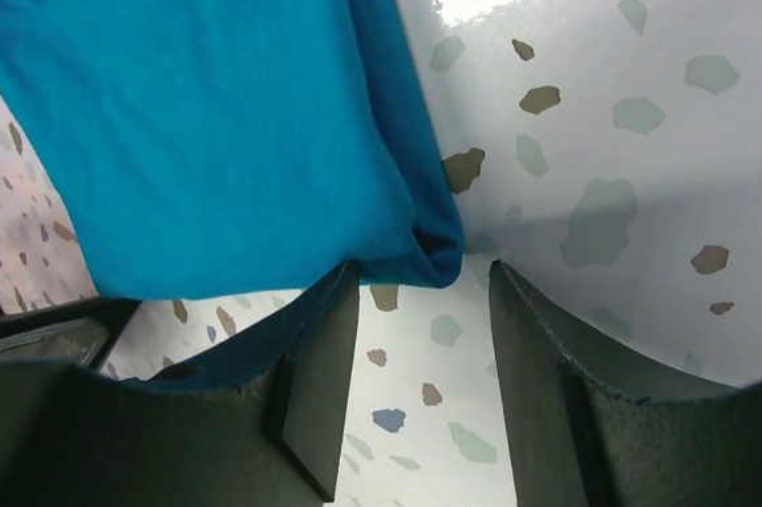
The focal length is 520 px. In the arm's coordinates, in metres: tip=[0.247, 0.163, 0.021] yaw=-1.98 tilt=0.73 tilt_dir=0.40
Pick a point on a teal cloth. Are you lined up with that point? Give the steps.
Teal cloth: at (203, 72)
Spot straight below the gripper: (423, 276)
Error right in the image: about -0.077 m
Error up in the image: about 0.053 m
Image right, in the arm's axes = (cos(yaw), sin(yaw)) = (cos(-1.98), sin(-1.98)) = (-0.398, -0.917)
Image up, in the arm's axes = (-sin(yaw), cos(yaw)) = (0.917, -0.398)
Move = error right * image right + error up * image up = -0.077 * (-0.398, -0.917) + 0.053 * (0.917, -0.398) = (0.079, 0.050) m
Target = tip + move = (0.247, 0.163) + (0.079, 0.050) = (0.326, 0.213) m
Length of the move = sqrt(0.079^2 + 0.050^2) = 0.093 m
Lined up (within 0.02 m)? 0.093 >= 0.02, so no
